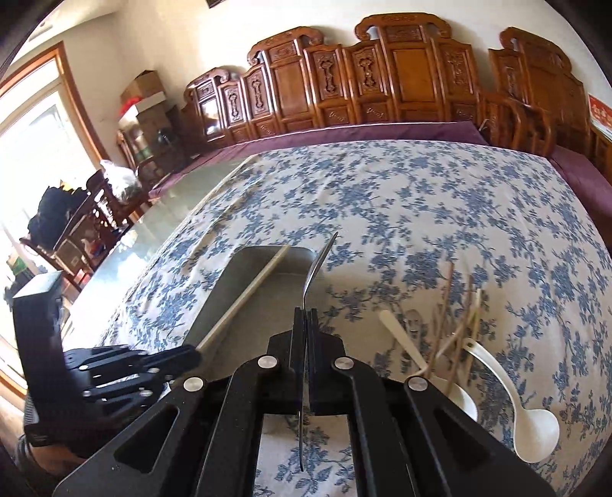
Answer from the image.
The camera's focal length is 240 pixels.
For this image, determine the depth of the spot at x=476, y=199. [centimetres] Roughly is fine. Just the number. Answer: 33
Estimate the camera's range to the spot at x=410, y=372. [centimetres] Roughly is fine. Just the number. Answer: 19
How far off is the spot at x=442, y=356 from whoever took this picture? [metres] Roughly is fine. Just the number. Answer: 0.19
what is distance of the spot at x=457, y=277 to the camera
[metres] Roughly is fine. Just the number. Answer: 0.25
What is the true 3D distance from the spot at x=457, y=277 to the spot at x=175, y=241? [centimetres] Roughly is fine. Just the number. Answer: 57
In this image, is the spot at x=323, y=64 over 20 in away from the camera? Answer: yes
